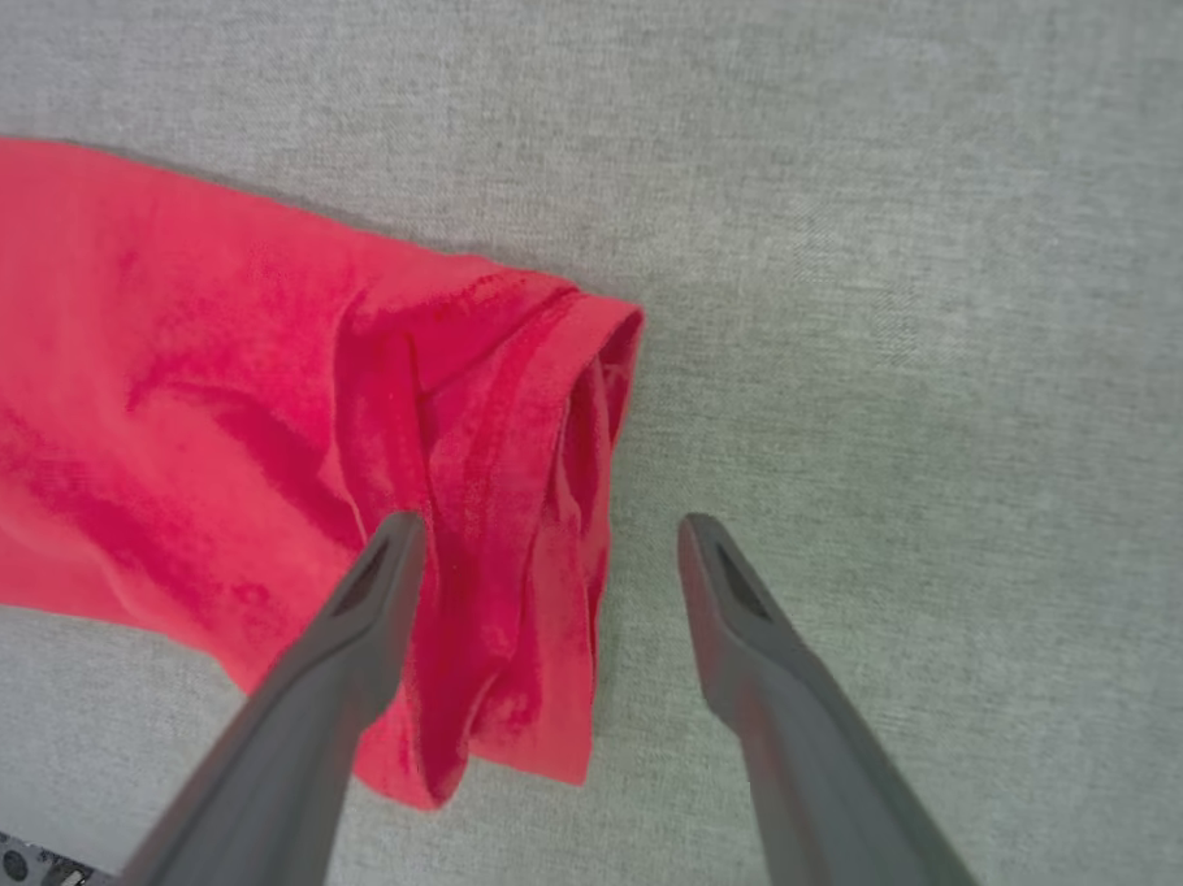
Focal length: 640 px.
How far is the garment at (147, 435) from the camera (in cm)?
18.0
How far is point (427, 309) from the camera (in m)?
0.138
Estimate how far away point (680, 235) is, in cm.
14.3
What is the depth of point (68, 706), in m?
0.196
